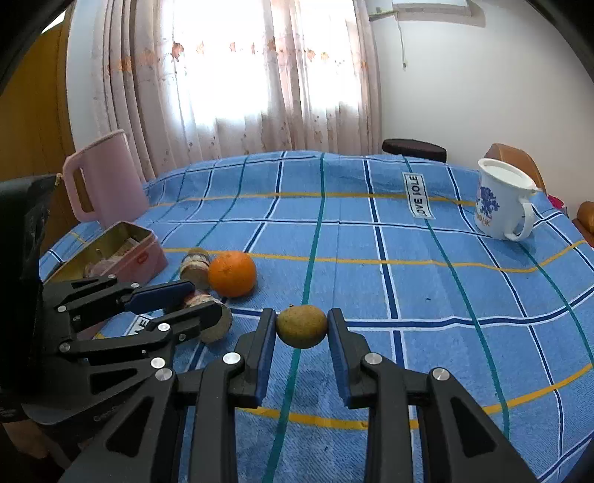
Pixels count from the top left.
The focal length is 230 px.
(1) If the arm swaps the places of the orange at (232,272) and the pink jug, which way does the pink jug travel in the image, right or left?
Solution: right
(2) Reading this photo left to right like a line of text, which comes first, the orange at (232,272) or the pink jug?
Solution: the pink jug
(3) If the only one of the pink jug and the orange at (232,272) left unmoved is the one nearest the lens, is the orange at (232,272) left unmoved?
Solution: yes
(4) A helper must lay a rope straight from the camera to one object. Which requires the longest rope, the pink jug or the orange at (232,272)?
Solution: the pink jug
